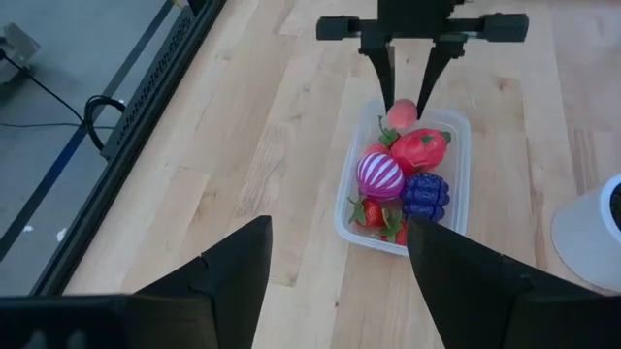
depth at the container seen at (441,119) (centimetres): 36
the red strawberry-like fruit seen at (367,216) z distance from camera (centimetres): 33
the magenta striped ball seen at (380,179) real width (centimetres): 5
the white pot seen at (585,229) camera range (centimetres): 28
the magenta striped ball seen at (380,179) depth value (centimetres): 32
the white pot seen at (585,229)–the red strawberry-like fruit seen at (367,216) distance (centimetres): 20
